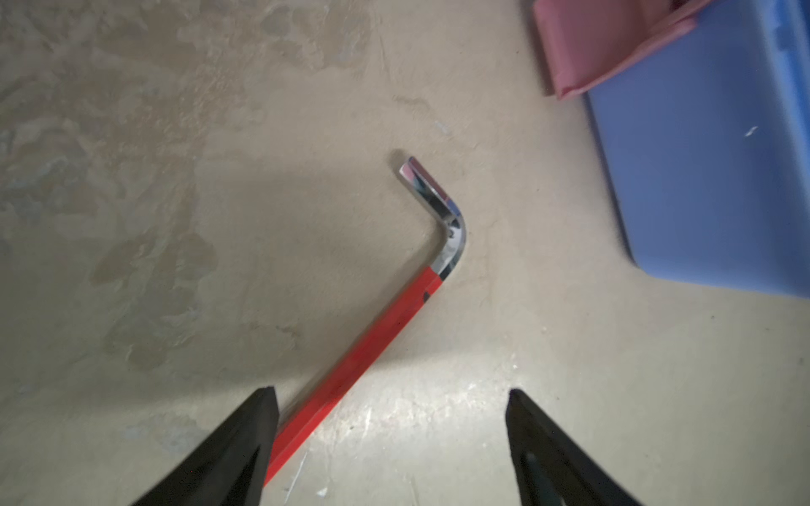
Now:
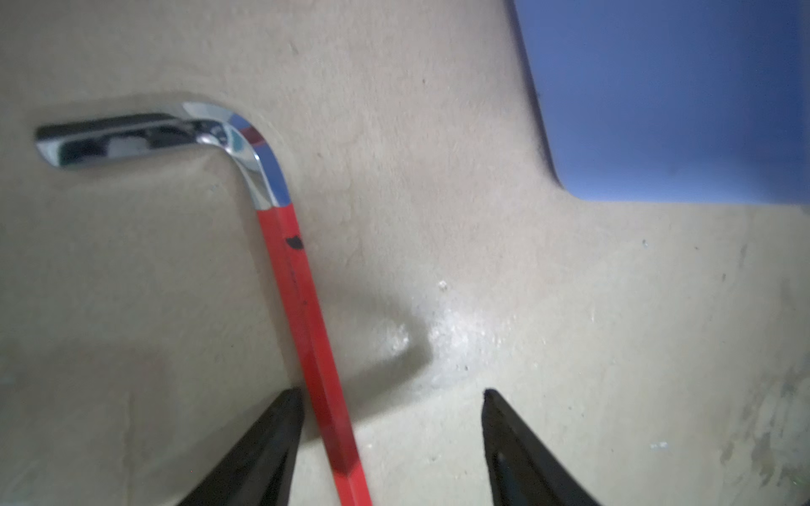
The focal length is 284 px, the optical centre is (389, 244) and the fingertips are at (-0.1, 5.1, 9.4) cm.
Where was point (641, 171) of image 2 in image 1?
[699, 265]
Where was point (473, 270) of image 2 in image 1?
[566, 321]
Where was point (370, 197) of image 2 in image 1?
[498, 262]
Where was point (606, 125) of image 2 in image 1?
[672, 231]
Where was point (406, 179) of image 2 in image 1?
[522, 252]
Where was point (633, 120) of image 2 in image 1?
[692, 232]
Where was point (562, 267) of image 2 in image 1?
[638, 329]
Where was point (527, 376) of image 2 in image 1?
[607, 417]
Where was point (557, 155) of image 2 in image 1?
[634, 245]
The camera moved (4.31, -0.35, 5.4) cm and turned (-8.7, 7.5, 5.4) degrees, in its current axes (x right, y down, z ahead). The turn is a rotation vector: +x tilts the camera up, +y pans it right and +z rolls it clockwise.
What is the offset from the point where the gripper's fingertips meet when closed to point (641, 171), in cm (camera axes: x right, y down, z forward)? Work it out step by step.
Same point in image 1: (699, 265)
Lens distortion: small, but non-square pixels can throw off triangulation
Estimated depth ≈ 8.7 cm
Right of the camera = (x - centre x) × depth / focal length = (641 - 389) × 8.7 / 284 = 7.7 cm
Down from the camera = (y - centre y) × depth / focal length = (171 - 244) × 8.7 / 284 = -2.2 cm
Offset = (right, down, depth) - fingertips = (7.7, -2.2, 8.7) - (-0.1, 5.1, 9.4) = (7.8, -7.3, -0.7) cm
Between the fingers? no
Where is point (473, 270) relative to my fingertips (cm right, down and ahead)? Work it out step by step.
Same point in image 1: (566, 321)
Lens distortion: small
Corrected for the turn = (566, 321) rotated by (8.7, -7.5, -5.4) degrees = (518, 259)
Disparity in x = 518 - 473 = 45 px
Pixels from centre = 518 - 389 = 129 px
Depth = (focal length × move right - pixels from centre × move ahead) / disparity = (284 × 4.31 - 129 × 5.4) / 45 = (1224.04 - 696.6) / 45 = 527.44 / 45 = 11.7 cm
Right of the camera = (x - centre x) × depth / focal length = (473 - 389) × 11.7 / 284 = 3.5 cm
Down from the camera = (y - centre y) × depth / focal length = (270 - 244) × 11.7 / 284 = 1.1 cm
Offset = (right, down, depth) - fingertips = (3.5, 1.1, 11.7) - (-0.1, 5.1, 9.4) = (3.6, -4.0, 2.3) cm
Between the fingers? no
